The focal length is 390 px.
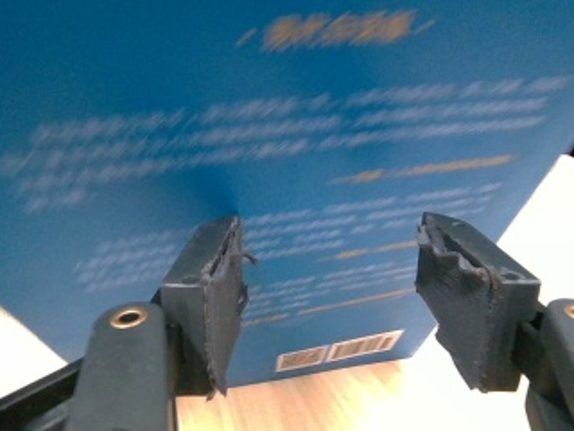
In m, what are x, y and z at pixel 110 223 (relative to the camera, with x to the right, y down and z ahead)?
(-0.050, 0.002, 0.111)

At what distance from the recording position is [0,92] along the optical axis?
81mm

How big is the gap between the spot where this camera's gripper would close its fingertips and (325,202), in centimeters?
1.7

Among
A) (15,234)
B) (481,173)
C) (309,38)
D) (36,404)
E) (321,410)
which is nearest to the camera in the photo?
(36,404)

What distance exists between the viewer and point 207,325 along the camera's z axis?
7.0 centimetres

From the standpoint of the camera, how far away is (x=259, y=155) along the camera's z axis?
106mm

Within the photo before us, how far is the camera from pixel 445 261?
0.084 m

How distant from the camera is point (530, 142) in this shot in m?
0.121

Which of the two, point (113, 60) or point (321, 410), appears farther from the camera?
point (321, 410)

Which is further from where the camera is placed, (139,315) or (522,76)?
(522,76)

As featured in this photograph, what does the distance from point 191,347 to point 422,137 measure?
0.276ft

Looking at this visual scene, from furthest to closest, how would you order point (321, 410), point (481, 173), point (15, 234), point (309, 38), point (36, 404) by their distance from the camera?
point (321, 410) > point (481, 173) > point (15, 234) > point (309, 38) > point (36, 404)

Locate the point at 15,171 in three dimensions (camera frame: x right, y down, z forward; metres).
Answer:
(-0.065, -0.011, 0.094)

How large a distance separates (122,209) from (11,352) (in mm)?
193

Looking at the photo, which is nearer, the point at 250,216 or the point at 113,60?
the point at 113,60

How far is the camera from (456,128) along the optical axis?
112mm

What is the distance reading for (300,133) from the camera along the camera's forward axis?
0.103m

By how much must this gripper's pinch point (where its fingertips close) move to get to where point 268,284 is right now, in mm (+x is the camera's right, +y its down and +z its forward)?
(-19, 18, 39)

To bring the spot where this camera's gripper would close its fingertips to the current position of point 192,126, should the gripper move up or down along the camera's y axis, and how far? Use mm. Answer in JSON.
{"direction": "up", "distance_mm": 30}

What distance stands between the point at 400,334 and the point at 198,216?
148mm

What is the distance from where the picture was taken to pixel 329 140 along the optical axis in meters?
0.107

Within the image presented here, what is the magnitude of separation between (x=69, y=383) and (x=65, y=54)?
0.062 meters

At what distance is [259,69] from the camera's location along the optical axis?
0.291ft

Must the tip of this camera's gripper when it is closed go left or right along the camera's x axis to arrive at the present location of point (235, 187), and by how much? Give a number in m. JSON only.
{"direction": "left", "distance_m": 0.026}

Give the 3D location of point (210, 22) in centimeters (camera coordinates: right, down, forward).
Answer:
(-1.6, -3.9, 8.0)

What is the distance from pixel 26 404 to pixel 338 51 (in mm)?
90
